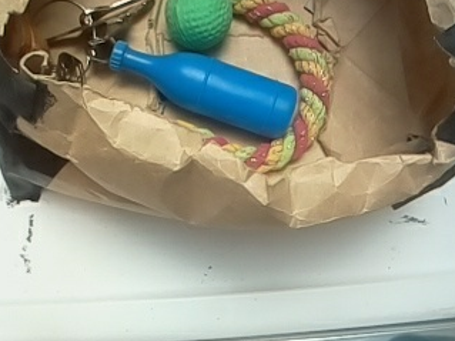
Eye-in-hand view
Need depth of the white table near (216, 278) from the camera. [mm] I'd estimate 288 mm.
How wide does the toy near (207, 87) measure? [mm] The toy near (207, 87): about 34 mm.
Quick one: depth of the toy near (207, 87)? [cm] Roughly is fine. About 27 cm.
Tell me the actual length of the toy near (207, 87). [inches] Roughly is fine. 4 in end to end.
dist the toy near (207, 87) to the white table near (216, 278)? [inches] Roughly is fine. Close to 4 in.
